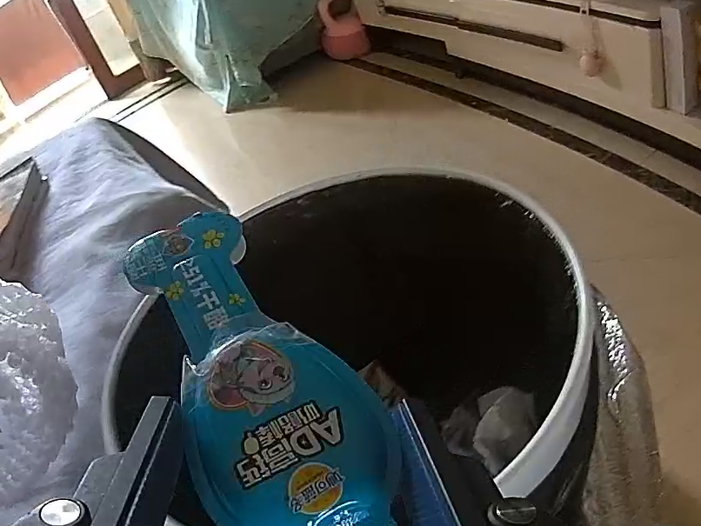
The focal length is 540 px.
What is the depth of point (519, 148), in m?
1.094
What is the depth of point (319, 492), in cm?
9.6
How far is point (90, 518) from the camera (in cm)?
7.5
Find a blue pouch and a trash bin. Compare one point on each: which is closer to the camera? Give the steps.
Blue pouch: pixel (293, 449), depth: about 10.0 cm
Trash bin: pixel (447, 281), depth: about 26.4 cm
Depths: 10.0 < 26.4
Closer: blue pouch
